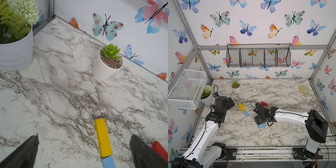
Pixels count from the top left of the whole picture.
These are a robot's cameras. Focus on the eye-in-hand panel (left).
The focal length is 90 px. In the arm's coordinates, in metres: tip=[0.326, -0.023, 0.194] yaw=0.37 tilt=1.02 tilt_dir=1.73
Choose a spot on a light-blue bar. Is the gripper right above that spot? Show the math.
Light-blue bar: pixel (107, 162)
Spot straight below the gripper: (59, 141)
Error right in the image ≈ 0.127 m
Error up in the image ≈ -0.046 m
Image right, in the arm's axes = (cos(yaw), sin(yaw)) = (cos(0.37), sin(0.37)) = (0.932, 0.362)
Image up, in the arm's axes = (-sin(yaw), cos(yaw)) = (-0.362, 0.932)
Move = error right × image right + error up × image up = 0.127 × (0.932, 0.362) + (-0.046) × (-0.362, 0.932) = (0.135, 0.003) m
Goal = tip + move = (0.326, -0.023) + (0.135, 0.003) = (0.461, -0.020) m
Distance to move = √(0.135² + 0.003²) = 0.135 m
Lined up (within 0.02 m)? 0.135 ≥ 0.02, so no
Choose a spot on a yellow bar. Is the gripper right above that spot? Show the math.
Yellow bar: pixel (103, 137)
Spot straight below the gripper: (59, 141)
Error right in the image ≈ 0.119 m
Error up in the image ≈ 0.008 m
Image right, in the arm's axes = (cos(yaw), sin(yaw)) = (cos(0.37), sin(0.37)) = (0.932, 0.362)
Image up, in the arm's axes = (-sin(yaw), cos(yaw)) = (-0.362, 0.932)
Move = error right × image right + error up × image up = 0.119 × (0.932, 0.362) + 0.008 × (-0.362, 0.932) = (0.108, 0.051) m
Goal = tip + move = (0.326, -0.023) + (0.108, 0.051) = (0.434, 0.028) m
Distance to move = √(0.108² + 0.051²) = 0.119 m
Lined up (within 0.02 m)? 0.119 ≥ 0.02, so no
